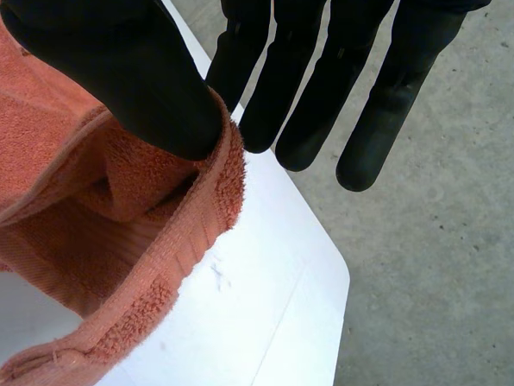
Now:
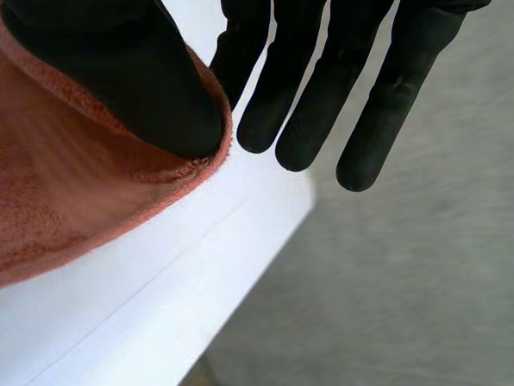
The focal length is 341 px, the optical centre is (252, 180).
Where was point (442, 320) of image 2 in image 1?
out of view
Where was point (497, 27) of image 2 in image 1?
[477, 56]
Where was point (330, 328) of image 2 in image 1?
out of view
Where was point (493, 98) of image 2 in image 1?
[500, 119]
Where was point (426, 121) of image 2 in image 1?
[440, 159]
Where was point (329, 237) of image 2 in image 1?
[378, 307]
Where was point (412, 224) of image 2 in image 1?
[464, 268]
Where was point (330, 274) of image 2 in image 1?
[392, 348]
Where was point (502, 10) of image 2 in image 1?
[476, 41]
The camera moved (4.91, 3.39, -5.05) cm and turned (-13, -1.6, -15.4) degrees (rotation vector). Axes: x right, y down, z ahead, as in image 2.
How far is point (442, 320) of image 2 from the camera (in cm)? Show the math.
Same point in image 1: out of view, so can't triangulate
Estimated depth ≈ 80.4 cm
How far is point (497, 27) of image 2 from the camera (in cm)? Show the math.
Same point in image 1: (477, 56)
Lens distortion: small
Without the rotation = (477, 56) rotated by (13, 1.6, 15.4) degrees = (553, 33)
Shift in x = 553 - 497 = 56 px
Pixels from centre = 553 - 252 = 301 px
Depth = (focal length × move right - pixels from centre × move ahead) / shift = (341 × 4.91 - 301 × (-5.05)) / 56 = (1674.31 - (-1520.05)) / 56 = 3194.36 / 56 = 57.0 cm
